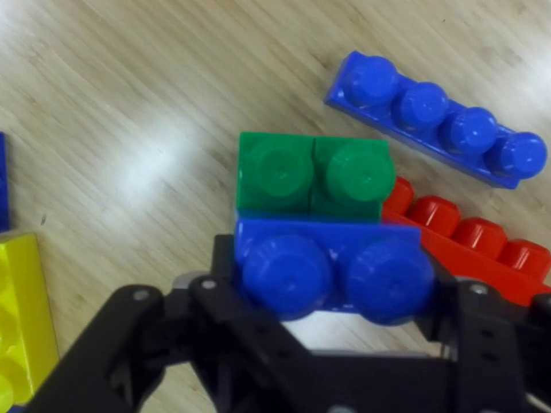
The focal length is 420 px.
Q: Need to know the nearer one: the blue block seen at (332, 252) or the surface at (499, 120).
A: The nearer to the camera, of the blue block seen at (332, 252) and the surface at (499, 120), is the blue block seen at (332, 252).
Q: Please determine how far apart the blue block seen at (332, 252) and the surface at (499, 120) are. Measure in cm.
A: The 3D distance between the blue block seen at (332, 252) and the surface at (499, 120) comes to 20.0 centimeters.
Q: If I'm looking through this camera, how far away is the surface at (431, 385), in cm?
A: The camera is separated from the surface at (431, 385) by 9.0 centimeters.
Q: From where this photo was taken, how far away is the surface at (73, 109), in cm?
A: The surface at (73, 109) has a depth from the camera of 25.6 centimeters.
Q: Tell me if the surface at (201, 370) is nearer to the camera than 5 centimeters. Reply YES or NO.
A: NO
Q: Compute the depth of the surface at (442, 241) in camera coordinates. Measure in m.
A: The surface at (442, 241) lies at roughly 0.256 meters from the camera.
